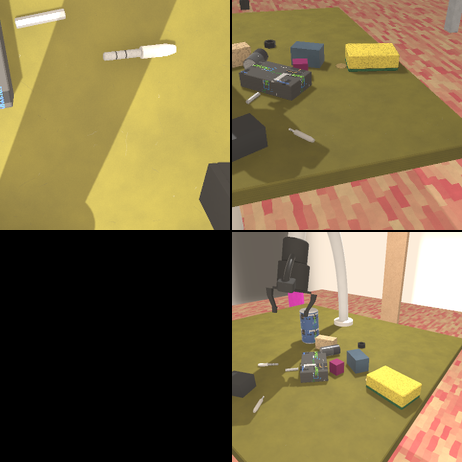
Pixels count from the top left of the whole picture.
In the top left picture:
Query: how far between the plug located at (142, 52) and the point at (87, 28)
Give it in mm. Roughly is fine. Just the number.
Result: 46
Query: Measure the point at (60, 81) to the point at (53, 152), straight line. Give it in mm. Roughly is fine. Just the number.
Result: 60
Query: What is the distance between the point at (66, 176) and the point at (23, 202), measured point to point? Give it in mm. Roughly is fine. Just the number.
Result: 43
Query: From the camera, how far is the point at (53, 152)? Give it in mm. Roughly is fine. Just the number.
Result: 249
